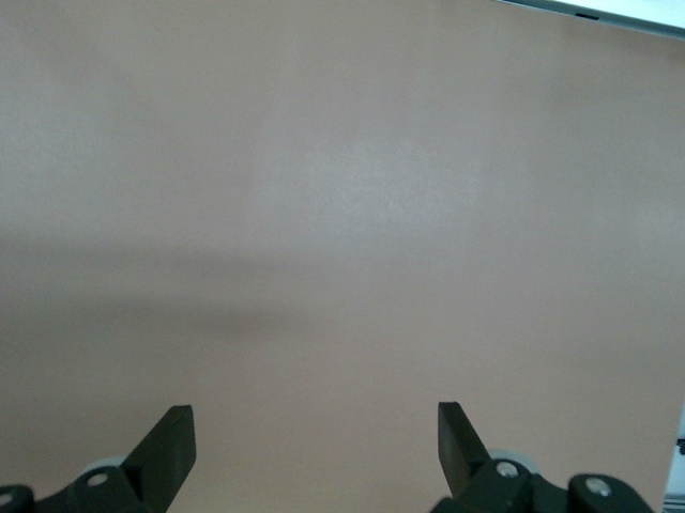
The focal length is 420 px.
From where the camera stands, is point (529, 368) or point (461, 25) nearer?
point (461, 25)

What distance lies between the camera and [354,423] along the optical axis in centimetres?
64.2

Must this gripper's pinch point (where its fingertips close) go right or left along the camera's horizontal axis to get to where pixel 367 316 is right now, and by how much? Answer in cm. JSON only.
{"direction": "right", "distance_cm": 4.5}

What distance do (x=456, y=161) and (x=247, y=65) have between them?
32.8 centimetres

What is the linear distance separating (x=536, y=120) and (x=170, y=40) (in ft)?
1.757

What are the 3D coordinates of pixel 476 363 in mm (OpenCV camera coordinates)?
(207, 167, 650)

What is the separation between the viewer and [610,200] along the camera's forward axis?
0.639 m

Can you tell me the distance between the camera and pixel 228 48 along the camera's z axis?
56.7 cm

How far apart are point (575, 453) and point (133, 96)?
2.873 feet

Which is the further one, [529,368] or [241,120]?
[529,368]

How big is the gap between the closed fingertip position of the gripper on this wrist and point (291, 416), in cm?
50.7

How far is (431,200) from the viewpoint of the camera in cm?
61.6

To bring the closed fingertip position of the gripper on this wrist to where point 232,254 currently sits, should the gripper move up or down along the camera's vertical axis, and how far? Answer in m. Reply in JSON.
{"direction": "up", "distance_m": 0.065}

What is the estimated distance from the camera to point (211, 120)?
575 millimetres

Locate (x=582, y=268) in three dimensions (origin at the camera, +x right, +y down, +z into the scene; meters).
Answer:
(0.375, 0.017, 0.648)

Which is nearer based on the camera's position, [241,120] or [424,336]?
[241,120]

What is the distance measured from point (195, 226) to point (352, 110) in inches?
10.96

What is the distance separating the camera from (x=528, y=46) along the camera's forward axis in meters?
0.602

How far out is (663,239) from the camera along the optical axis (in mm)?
653

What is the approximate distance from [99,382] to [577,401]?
74.4cm

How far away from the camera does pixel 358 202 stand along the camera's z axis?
0.607 metres

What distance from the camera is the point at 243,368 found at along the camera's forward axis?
2.023 ft

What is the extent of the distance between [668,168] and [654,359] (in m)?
0.310

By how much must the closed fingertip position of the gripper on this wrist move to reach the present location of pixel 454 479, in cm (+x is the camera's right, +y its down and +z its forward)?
(4.5, 1.0, -3.5)

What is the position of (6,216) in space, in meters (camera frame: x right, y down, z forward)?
(-0.464, -0.057, 0.563)
